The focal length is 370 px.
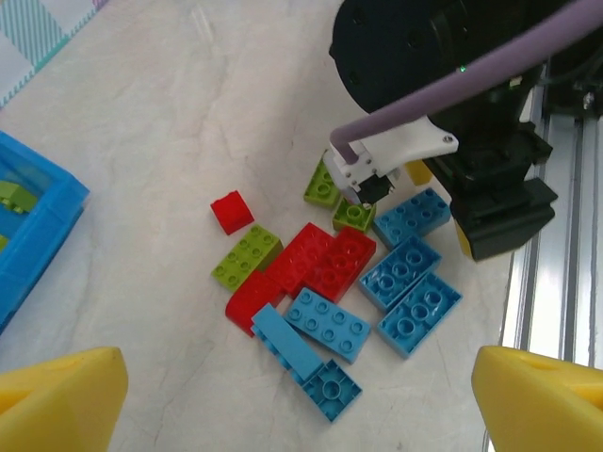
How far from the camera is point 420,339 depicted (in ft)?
0.909

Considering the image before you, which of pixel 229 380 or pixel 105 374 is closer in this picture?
pixel 105 374

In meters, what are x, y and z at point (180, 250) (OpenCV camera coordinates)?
(-0.117, 0.023, 0.373)

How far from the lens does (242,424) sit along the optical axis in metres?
0.283

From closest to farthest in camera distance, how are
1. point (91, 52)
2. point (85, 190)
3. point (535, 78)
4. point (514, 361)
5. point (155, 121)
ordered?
point (514, 361)
point (535, 78)
point (85, 190)
point (155, 121)
point (91, 52)

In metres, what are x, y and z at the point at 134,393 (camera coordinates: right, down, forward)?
(-0.136, 0.140, 0.309)

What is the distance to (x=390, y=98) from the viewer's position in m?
0.161

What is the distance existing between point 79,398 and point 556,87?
0.483m

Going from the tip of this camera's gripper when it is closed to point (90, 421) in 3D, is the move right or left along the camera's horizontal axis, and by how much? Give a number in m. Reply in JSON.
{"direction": "left", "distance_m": 0.045}

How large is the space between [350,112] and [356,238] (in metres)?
0.177

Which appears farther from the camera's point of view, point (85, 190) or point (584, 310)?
point (85, 190)

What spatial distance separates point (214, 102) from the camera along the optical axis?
1.570 ft

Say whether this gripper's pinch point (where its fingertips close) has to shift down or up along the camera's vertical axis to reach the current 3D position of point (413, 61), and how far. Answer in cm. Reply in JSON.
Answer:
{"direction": "up", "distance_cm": 10.0}

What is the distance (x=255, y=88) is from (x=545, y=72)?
0.333 meters

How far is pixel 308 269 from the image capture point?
319mm

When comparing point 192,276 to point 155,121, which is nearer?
point 192,276

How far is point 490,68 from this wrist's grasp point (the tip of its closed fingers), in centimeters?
11.1

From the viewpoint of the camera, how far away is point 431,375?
279 millimetres

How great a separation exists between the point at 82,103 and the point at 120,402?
1.820 ft

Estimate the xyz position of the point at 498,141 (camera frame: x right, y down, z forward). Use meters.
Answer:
(0.124, -0.052, 0.224)

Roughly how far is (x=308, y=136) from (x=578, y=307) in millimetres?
298

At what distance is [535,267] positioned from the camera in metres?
0.307

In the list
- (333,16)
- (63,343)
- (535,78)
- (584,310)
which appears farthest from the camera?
(333,16)

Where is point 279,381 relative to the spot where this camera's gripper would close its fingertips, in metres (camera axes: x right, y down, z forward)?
(-0.014, 0.088, 0.202)

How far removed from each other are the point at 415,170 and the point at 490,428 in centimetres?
27.0

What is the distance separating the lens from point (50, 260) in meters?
0.391

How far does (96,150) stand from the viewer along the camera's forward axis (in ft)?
1.543
